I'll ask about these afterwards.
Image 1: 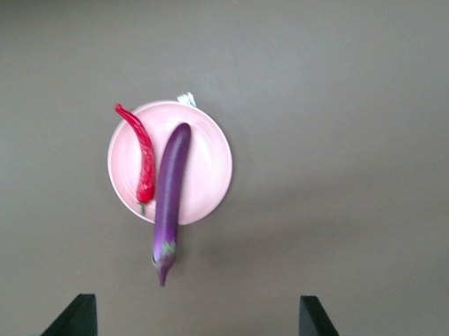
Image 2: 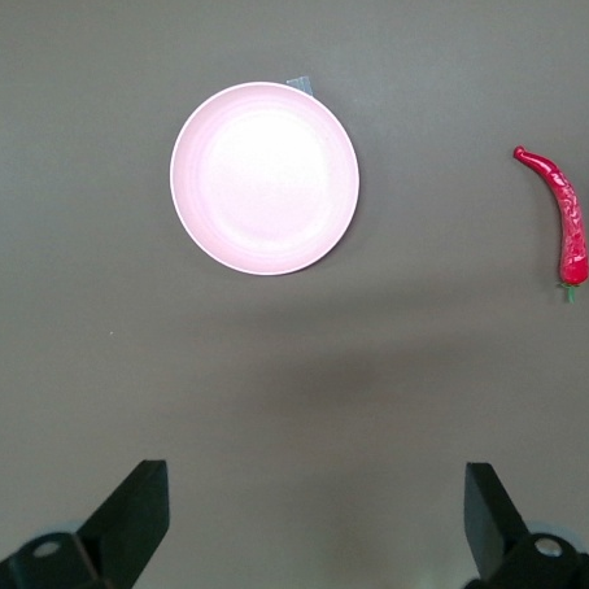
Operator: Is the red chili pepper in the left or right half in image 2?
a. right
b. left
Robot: a
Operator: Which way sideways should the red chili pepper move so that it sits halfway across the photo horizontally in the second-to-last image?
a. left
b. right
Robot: b
